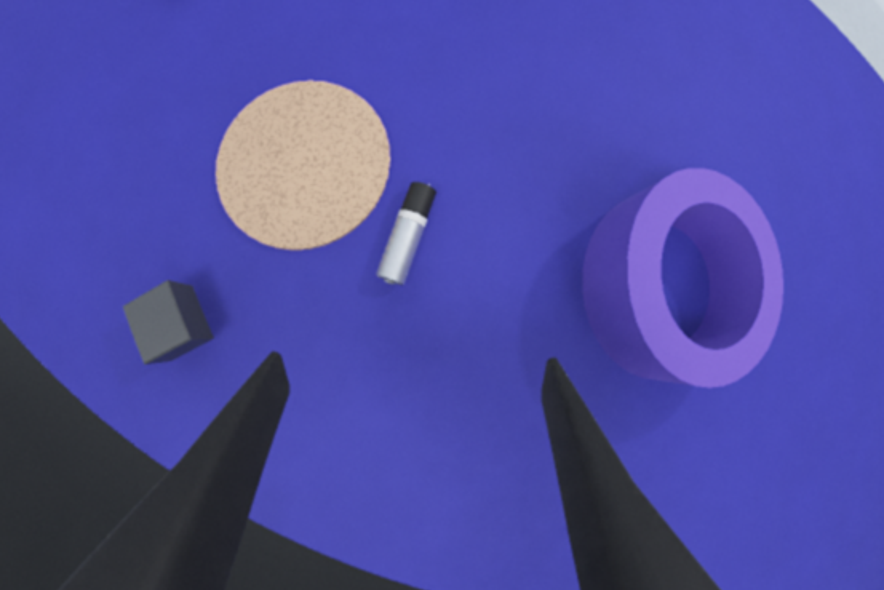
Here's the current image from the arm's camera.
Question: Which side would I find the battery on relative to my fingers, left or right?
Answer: Left

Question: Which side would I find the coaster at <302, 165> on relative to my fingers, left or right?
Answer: Left

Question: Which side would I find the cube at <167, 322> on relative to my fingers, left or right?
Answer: Left

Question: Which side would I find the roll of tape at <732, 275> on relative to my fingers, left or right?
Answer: Right

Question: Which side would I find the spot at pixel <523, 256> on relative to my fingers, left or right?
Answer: Right

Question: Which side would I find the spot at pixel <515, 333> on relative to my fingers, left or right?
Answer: Right

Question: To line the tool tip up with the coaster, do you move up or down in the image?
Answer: Up

